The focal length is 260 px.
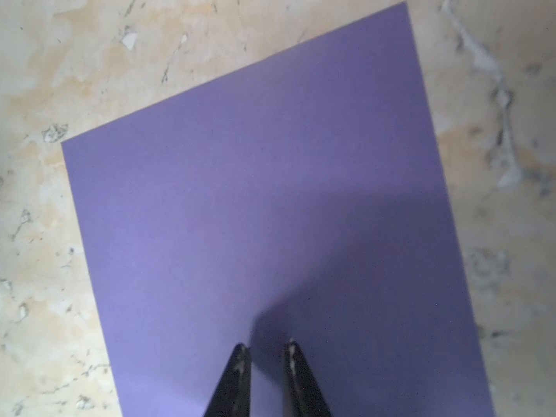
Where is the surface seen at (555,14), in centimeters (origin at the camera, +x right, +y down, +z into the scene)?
(7.6, -5.0, 7.8)

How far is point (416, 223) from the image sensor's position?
86mm

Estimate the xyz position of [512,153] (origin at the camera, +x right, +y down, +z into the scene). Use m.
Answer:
(0.068, -0.015, 0.081)

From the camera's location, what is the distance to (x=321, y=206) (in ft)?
0.30

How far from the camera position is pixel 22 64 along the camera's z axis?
108 mm

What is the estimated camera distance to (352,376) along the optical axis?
9.1cm

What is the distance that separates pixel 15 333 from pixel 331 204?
0.518 ft

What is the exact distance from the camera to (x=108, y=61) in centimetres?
10.1

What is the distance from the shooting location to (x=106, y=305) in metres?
0.11

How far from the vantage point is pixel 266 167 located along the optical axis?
93 mm

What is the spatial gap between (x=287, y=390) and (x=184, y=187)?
72 mm

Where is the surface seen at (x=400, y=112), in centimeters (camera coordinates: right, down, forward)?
(3.8, -2.8, 8.5)

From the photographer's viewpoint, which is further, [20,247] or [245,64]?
[20,247]

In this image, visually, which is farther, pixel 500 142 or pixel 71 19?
pixel 71 19

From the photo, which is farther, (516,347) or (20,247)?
(20,247)

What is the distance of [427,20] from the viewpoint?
8.3 centimetres

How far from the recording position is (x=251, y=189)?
0.09m

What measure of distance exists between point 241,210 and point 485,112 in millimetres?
80

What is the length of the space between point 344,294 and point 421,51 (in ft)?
0.25

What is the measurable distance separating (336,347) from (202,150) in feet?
0.26
